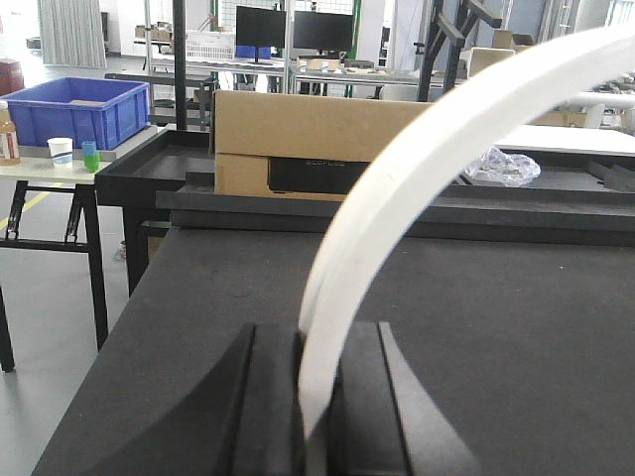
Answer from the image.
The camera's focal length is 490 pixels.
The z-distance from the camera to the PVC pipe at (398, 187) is 8.1 centimeters.
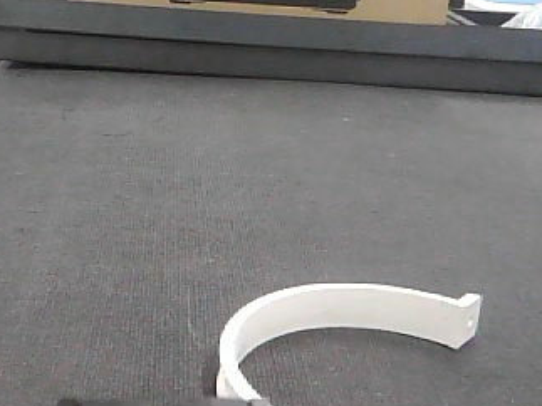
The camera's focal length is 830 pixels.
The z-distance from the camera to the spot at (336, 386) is 40.2 centimeters.
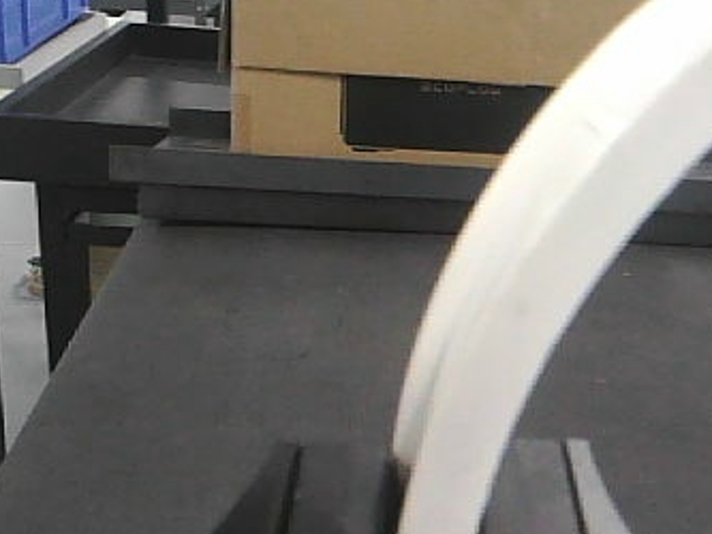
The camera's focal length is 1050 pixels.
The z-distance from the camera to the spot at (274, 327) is 89.0 centimeters.
